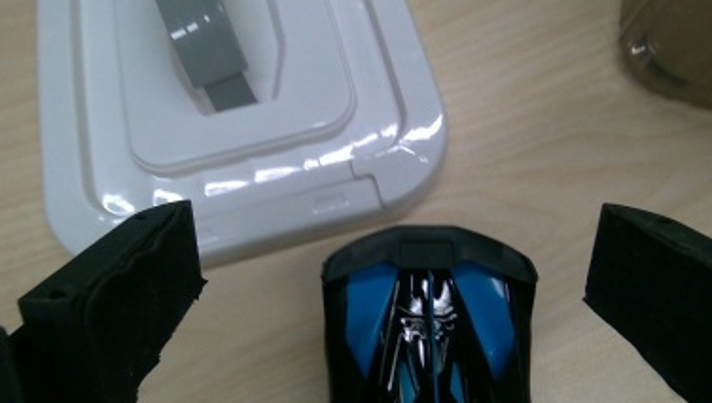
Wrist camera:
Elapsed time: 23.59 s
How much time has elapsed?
The elapsed time is 23.59 s.
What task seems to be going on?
The gripper seems to be lining up to grasp the black and blue object.
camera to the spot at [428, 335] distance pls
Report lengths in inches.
4.8 in
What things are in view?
White lid with grey handle, black and blue object, brownish round object, gripper jaws, wooden surface
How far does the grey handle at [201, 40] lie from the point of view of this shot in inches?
6.3 in
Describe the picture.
A black gripper is open around a shiny black and blue object on a light wooden surface, near a white lid with a grey handle.
